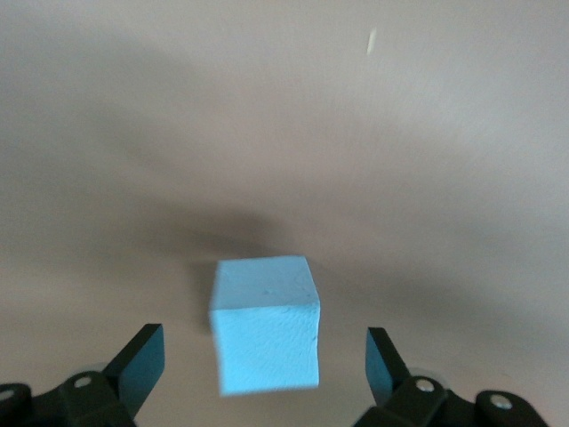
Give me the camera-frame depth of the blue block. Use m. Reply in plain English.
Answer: Seen from the camera, the blue block lies at a depth of 0.154 m.
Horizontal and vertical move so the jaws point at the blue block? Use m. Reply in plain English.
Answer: To face the blue block head-on, the hand should translate 0.001 m to the right and 0.015 m up.
